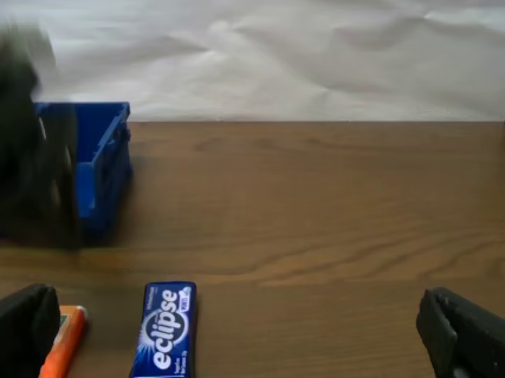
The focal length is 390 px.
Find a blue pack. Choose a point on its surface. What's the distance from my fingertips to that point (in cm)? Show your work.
Where the fingertips would meet: at (243, 288), depth ≈ 9.9 cm
Blue pack: at (164, 359), depth ≈ 24.0 cm
Ahead = object depth - fingertip depth = 24.0 - 9.9 = 14.1 cm
Right of the fingertips ≈ -4.9 cm
Down from the fingertips ≈ 8.8 cm
Straight-line distance = √(ahead² + right² + down²) = √(14.1² + (-4.9)² + 8.8²) = 17.3 cm
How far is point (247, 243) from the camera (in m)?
0.371
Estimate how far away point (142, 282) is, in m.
0.324
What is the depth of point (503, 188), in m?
0.474
